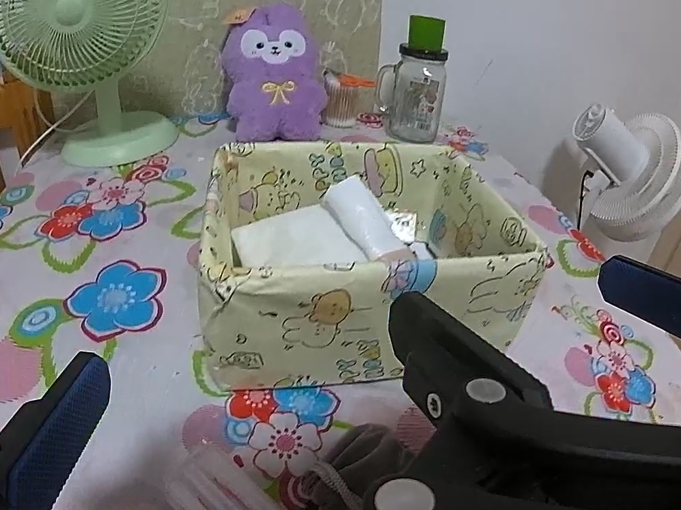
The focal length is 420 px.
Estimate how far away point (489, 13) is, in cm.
60.9
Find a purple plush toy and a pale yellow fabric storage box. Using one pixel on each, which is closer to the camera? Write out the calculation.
Purple plush toy: at (271, 56), depth ≈ 53.5 cm
Pale yellow fabric storage box: at (271, 324), depth ≈ 20.4 cm
Depths: 20.4 < 53.5
Closer to the camera: pale yellow fabric storage box
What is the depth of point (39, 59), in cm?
38.2
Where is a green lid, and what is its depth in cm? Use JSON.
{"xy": [427, 31], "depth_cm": 50.2}
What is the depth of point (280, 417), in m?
0.233
